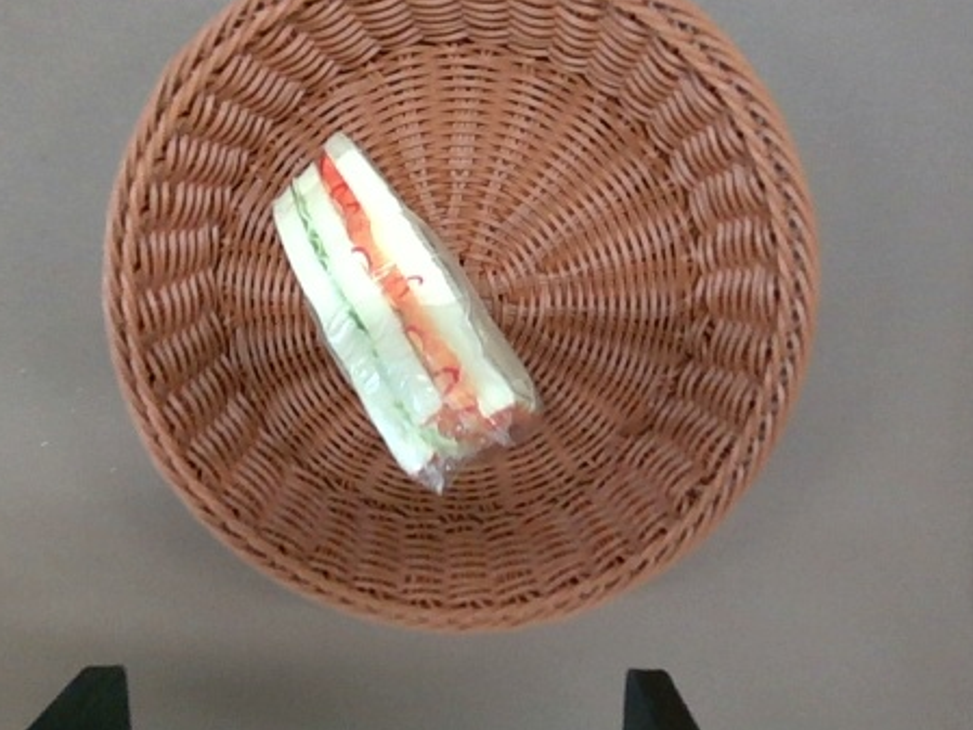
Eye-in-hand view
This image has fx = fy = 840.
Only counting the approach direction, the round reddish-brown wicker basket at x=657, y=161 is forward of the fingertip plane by 228 mm.
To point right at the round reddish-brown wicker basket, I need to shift 106 mm to the right and 126 mm up.
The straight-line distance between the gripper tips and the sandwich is 165 mm.
